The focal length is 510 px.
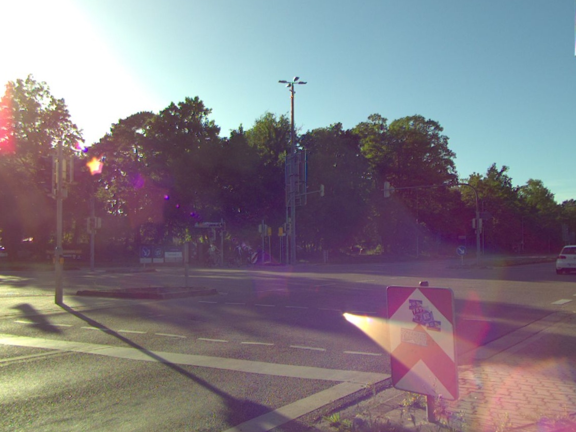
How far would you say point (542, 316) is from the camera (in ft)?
34.2

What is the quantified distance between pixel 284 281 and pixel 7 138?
124 ft

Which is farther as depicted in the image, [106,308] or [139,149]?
[139,149]

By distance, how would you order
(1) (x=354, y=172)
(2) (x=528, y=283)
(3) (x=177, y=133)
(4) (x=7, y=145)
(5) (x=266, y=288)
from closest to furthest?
(5) (x=266, y=288) < (2) (x=528, y=283) < (4) (x=7, y=145) < (3) (x=177, y=133) < (1) (x=354, y=172)

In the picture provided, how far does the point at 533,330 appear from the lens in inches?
343

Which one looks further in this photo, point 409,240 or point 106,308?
point 409,240

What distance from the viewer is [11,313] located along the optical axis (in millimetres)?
8720

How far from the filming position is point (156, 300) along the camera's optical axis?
11111 millimetres

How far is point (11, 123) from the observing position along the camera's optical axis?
48.5 metres

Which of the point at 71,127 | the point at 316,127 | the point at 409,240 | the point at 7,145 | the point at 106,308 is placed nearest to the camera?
the point at 106,308

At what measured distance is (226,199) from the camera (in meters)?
54.2

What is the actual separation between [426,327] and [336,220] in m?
57.5

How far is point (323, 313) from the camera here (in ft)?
31.9

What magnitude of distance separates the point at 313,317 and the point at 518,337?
3.17 m

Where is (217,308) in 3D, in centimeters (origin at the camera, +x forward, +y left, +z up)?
(1003, 141, -177)

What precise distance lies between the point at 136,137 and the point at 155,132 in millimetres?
12633

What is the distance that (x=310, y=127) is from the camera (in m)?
71.7

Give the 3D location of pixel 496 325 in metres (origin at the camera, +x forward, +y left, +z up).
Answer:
(9.02, -3.44, -1.76)

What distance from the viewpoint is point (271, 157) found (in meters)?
58.9

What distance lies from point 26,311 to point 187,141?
58.1 meters

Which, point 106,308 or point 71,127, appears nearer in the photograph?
point 106,308

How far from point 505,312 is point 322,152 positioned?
176 ft

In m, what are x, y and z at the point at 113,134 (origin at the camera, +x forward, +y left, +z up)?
(63.95, 22.57, 10.19)
